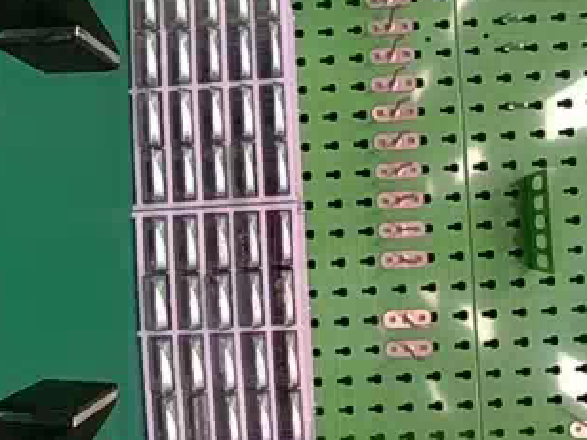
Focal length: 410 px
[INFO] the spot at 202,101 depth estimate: 576 millimeters
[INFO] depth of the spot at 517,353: 657 millimeters
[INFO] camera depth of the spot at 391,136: 695 millimeters
